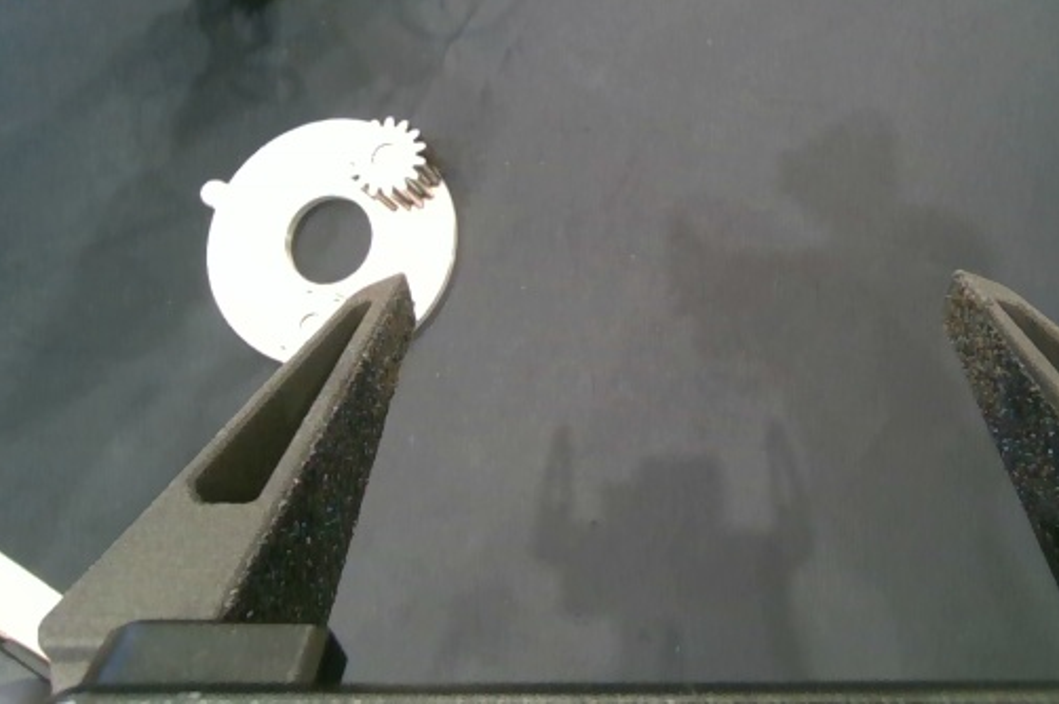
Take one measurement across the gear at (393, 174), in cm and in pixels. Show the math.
True size ≈ 4.2 cm
Edges: (378, 199), (419, 134)
Apparent size = √((419 − 378)² + (199 − 134)²) = 77 px
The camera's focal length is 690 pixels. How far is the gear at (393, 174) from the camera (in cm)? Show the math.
Depth = focal length × true size / apparent size = 690 × 4.2 / 77 = 37.6 cm
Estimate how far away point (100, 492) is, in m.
0.362
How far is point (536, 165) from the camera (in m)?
0.374
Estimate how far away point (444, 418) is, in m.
0.354
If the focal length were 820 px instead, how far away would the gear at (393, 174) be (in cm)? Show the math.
Depth = focal length × true size / apparent size = 820 × 4.2 / 77 = 44.7 cm
